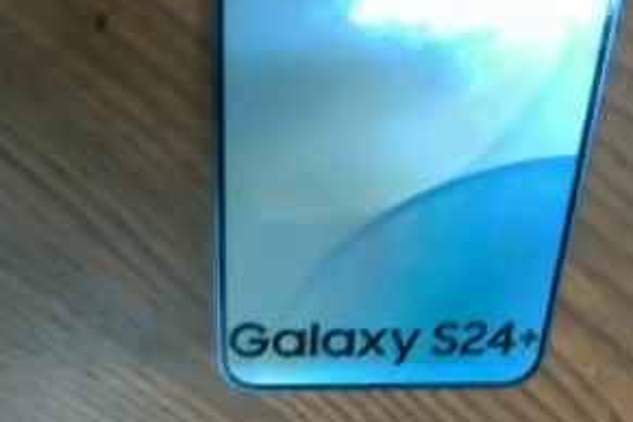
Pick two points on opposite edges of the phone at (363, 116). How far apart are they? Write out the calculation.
Real size ≈ 7.4 cm
Opposite edges: (216, 116), (597, 116)
Apparent size = 597 - 216 = 381 px
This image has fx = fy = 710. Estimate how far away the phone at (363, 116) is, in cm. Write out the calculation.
Distance = focal length × real size / apparent size = 710 × 7.4 / 381 = 13.8 cm
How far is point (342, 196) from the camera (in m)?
0.143
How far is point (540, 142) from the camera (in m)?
0.140
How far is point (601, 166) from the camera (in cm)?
15.3
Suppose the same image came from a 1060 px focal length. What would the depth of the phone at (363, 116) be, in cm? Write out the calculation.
Distance = focal length × real size / apparent size = 1060 × 7.4 / 381 = 20.6 cm
